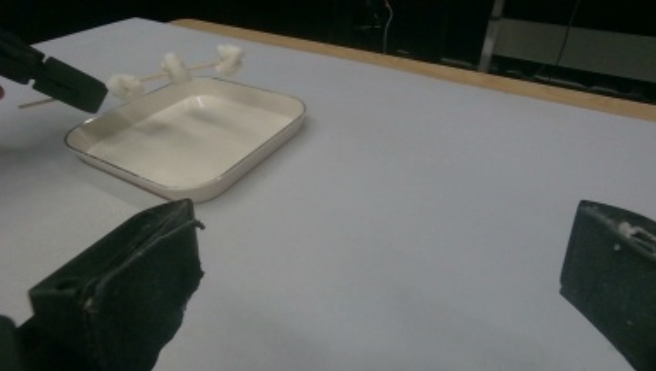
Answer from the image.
farther from lens, point (278,14) or point (434,337): Point (278,14)
farther from lens, point (61,42) or point (14,252): Point (61,42)
farther from lens, point (235,351) or point (499,156): Point (499,156)
point (511,185) depth (from camera): 26.3 cm
